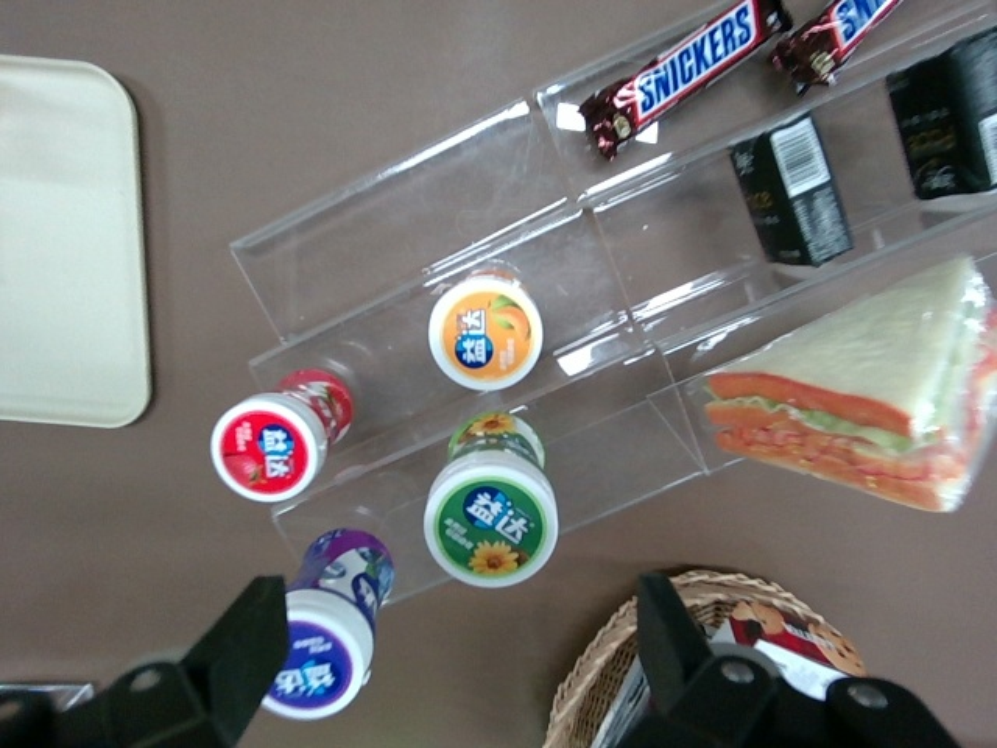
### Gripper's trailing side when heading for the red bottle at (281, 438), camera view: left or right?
Right.

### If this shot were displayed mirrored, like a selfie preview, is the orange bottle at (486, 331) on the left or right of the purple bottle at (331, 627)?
Left.

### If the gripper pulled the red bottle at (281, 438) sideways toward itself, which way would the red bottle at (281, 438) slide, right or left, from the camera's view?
Right.

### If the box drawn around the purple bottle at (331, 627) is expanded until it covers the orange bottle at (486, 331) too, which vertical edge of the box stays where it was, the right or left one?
Left.

